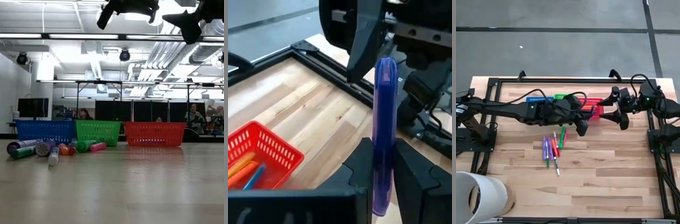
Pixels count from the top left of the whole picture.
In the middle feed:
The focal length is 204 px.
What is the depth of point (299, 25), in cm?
231.4
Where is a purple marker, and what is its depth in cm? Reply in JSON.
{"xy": [385, 125], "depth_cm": 9.3}
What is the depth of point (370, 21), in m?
0.143
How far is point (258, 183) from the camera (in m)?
0.329
